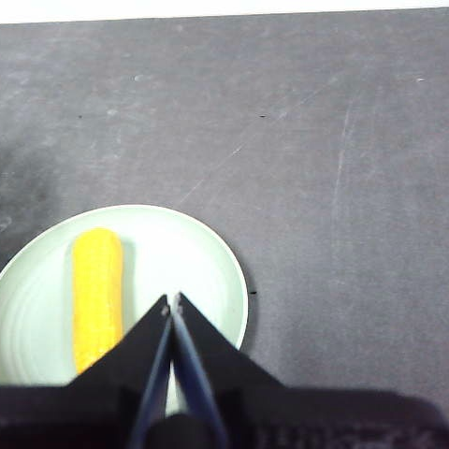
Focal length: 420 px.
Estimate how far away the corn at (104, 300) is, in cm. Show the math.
Physical size ≈ 3.6 cm
Endpoints: (72, 300), (122, 300)
Apparent size = 122 - 72 = 50 px
Depth = focal length * physical size / apparent size = 420 * 3.6 / 50 = 30.2 cm
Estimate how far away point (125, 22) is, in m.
0.716
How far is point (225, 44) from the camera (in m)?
0.628
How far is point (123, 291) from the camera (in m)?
0.348
